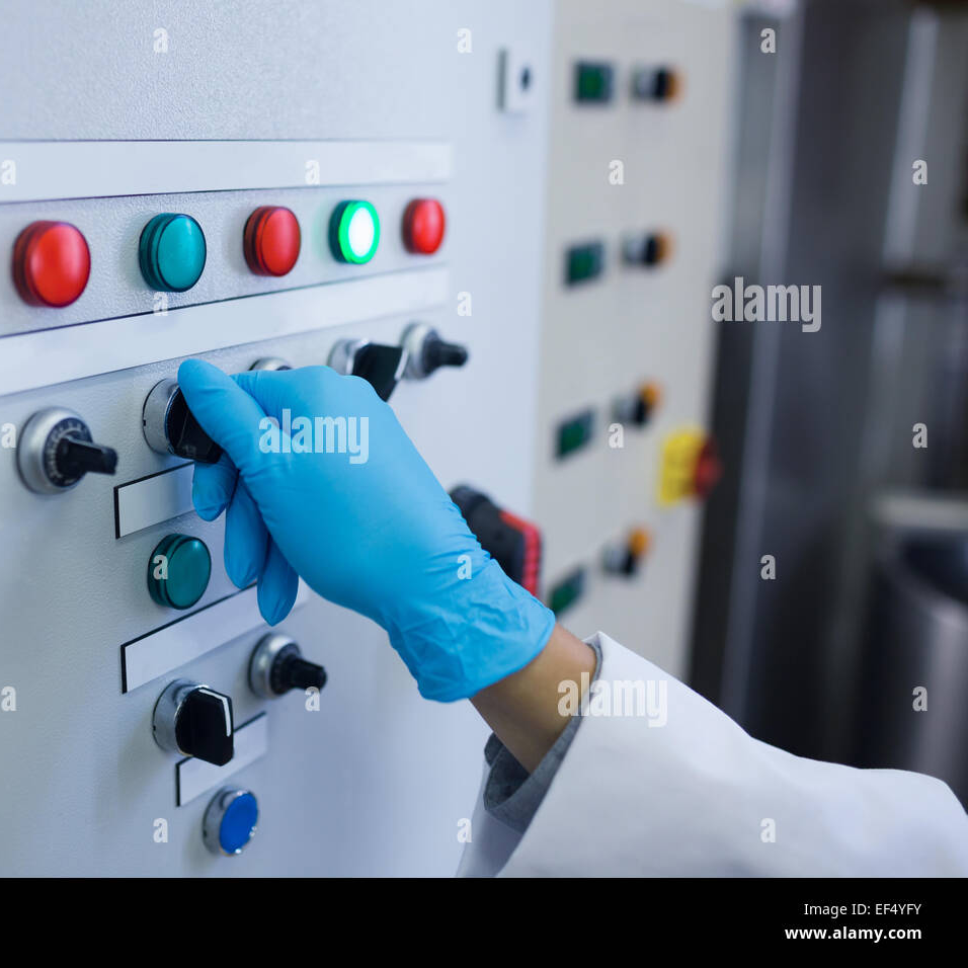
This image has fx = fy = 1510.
Operator: I'm curious how wide the blue latex glove is. Roughly is fine.
Robot: I'd estimate 4 in.
